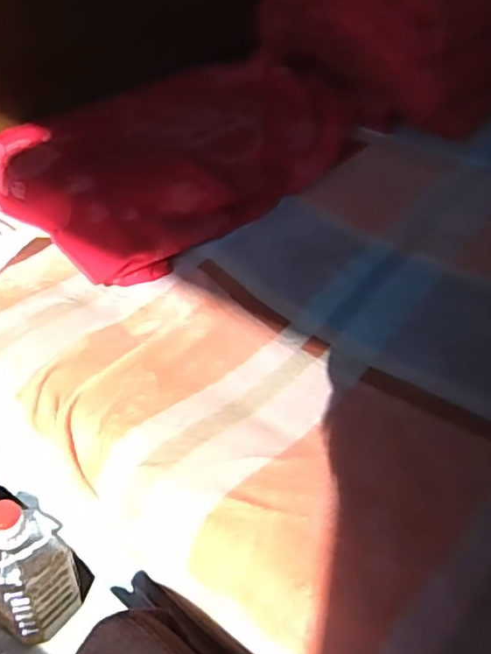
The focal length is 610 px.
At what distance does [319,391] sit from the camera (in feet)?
2.230

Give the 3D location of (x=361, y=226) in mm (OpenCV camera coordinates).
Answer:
(182, -158, 974)

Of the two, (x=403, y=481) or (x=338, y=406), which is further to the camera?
(x=338, y=406)

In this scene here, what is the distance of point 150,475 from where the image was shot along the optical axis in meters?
0.596

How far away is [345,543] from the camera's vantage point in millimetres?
534

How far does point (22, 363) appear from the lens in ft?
2.441

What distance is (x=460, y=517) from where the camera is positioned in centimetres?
54.6

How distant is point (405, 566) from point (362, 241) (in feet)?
1.753

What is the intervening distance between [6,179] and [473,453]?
2.315 feet

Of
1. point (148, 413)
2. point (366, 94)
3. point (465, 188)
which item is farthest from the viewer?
point (366, 94)

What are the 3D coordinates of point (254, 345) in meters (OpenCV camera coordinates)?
(0.010, 0.022, 0.737)

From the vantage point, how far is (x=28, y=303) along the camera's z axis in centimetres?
79.1

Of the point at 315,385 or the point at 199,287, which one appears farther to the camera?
the point at 199,287

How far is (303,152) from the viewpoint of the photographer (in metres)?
1.046

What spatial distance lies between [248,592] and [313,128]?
78.7 centimetres

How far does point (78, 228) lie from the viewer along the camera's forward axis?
777mm

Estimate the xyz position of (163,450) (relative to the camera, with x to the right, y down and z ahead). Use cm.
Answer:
(-8.1, 12.1, 60.2)

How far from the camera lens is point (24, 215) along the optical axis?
2.794ft

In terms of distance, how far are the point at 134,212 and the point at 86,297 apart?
128 mm

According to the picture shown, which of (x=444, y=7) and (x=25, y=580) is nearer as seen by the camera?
(x=25, y=580)

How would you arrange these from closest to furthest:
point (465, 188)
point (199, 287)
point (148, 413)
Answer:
point (148, 413)
point (199, 287)
point (465, 188)

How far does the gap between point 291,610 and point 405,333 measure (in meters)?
0.378

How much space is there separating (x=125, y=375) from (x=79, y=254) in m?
0.188
